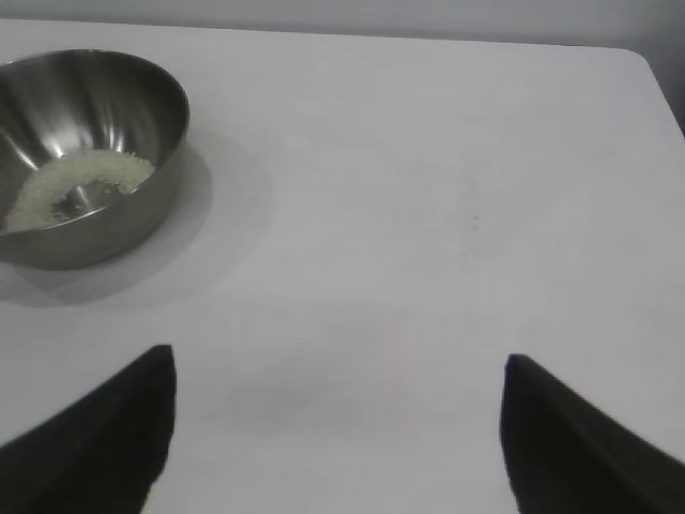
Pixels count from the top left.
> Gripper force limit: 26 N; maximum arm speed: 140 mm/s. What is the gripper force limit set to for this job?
26 N
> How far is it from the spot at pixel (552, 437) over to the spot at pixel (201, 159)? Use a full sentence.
The spot at pixel (201, 159) lies at a distance from the spot at pixel (552, 437) of about 45.1 cm.
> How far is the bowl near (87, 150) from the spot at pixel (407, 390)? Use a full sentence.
A straight line from the bowl near (87, 150) to the spot at pixel (407, 390) would be 34.0 cm long.
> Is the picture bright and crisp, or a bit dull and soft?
It looks a bit dull and soft, with muted grey tones.
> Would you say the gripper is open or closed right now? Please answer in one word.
Open
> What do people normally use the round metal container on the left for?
Holding or mixing food
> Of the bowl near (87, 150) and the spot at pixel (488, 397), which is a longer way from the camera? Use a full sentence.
Looking at the bowl near (87, 150) and the spot at pixel (488, 397), the one further back is the bowl near (87, 150).
